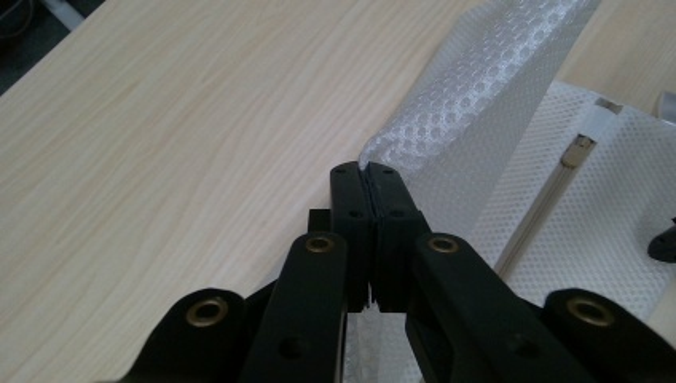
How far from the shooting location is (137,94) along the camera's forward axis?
1.015 ft

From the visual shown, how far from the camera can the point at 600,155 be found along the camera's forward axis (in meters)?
0.232

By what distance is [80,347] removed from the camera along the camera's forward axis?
24.8 cm

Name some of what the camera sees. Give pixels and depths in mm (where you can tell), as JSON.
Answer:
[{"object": "mesh", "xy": [479, 102]}, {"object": "beige zipper", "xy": [550, 192], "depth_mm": 228}]

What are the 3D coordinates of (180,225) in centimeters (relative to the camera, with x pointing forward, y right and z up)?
(26.5, -12.0, -2.6)

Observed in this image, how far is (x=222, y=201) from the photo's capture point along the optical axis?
0.266 meters

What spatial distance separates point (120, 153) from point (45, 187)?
0.234 feet

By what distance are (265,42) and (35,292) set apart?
0.896 feet

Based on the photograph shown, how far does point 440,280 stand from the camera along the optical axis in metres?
0.064

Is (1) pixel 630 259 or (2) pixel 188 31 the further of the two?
(2) pixel 188 31

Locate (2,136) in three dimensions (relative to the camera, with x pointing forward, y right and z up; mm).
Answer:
(318, -310, 51)

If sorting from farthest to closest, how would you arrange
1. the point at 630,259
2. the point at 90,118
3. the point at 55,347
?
the point at 90,118, the point at 55,347, the point at 630,259

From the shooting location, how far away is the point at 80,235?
27.5 centimetres

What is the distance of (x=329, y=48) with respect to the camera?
0.293 metres

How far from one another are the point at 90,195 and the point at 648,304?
402mm

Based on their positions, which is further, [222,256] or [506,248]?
[222,256]

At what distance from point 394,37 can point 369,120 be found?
79 millimetres

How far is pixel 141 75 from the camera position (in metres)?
0.315
